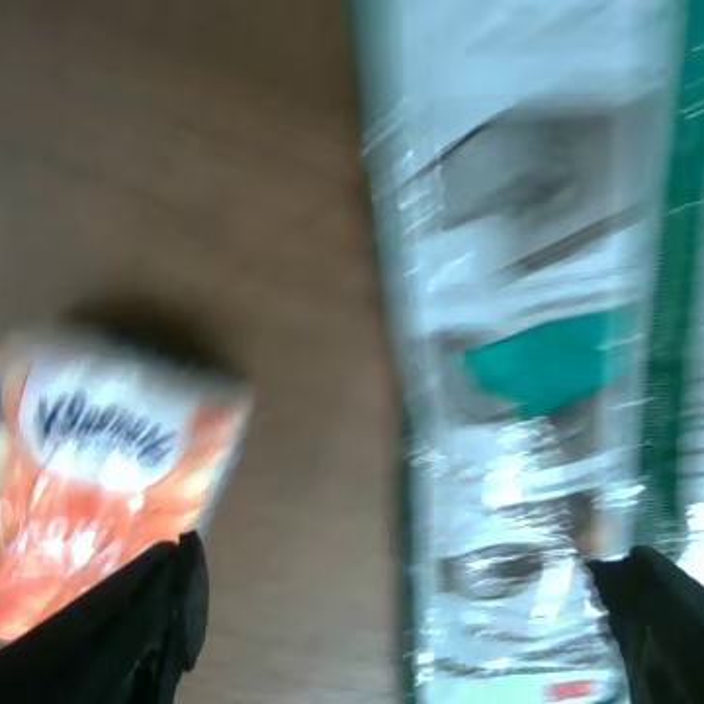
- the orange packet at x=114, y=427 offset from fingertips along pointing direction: 50mm
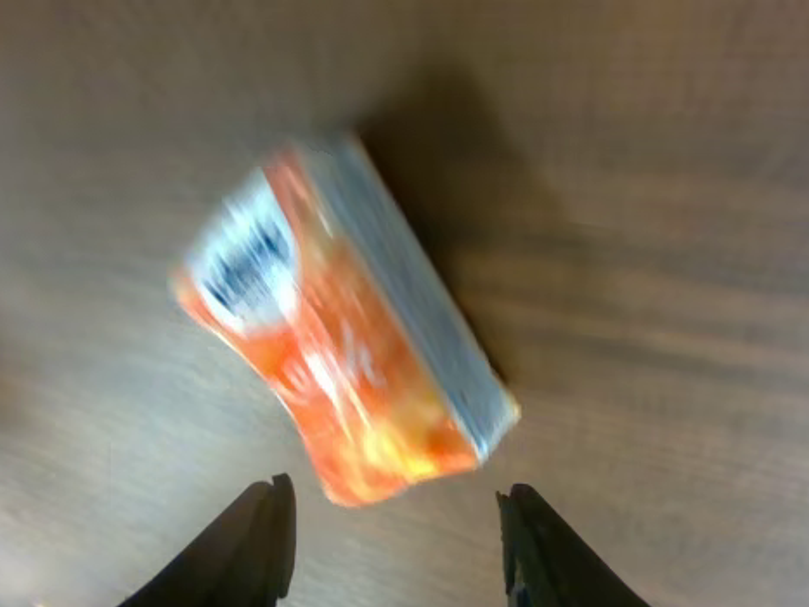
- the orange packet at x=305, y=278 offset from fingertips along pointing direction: 34mm
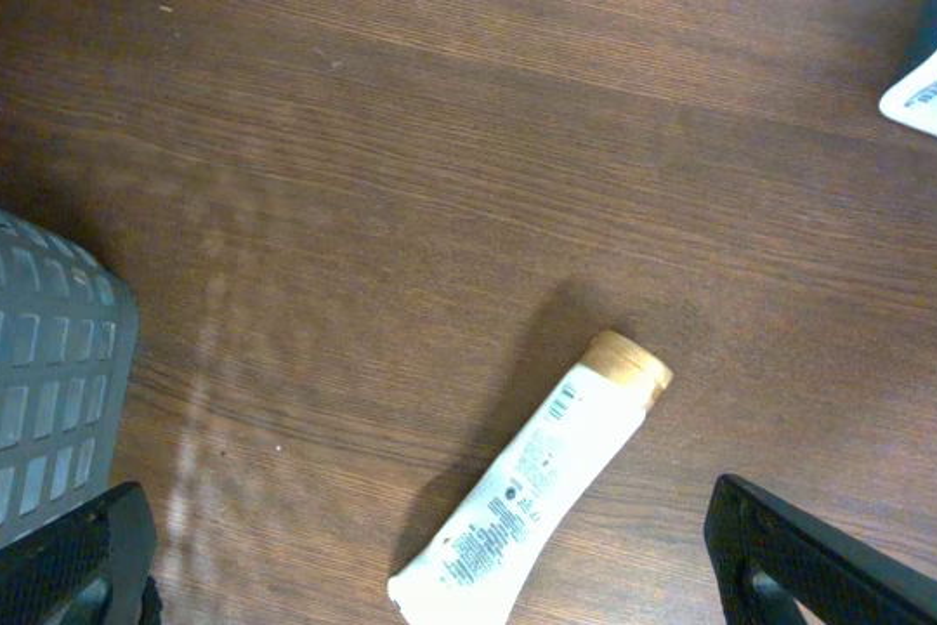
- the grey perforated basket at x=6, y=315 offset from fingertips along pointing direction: 139mm
